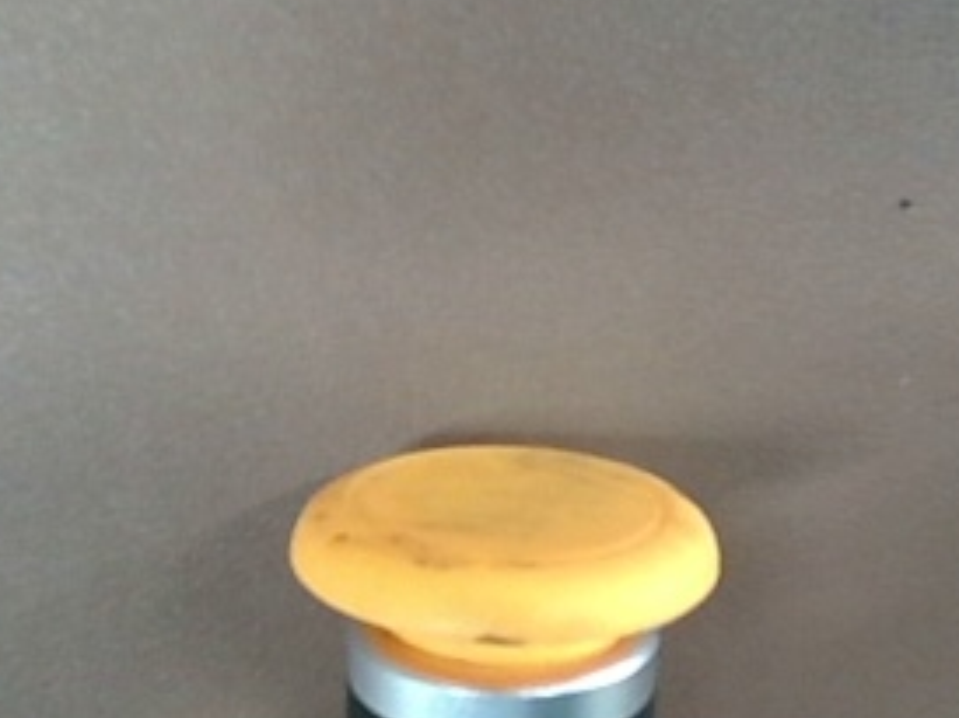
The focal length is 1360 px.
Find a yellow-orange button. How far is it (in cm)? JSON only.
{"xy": [505, 562], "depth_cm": 11.6}
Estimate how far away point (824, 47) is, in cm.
13.5
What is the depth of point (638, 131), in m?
0.14
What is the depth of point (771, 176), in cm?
13.8
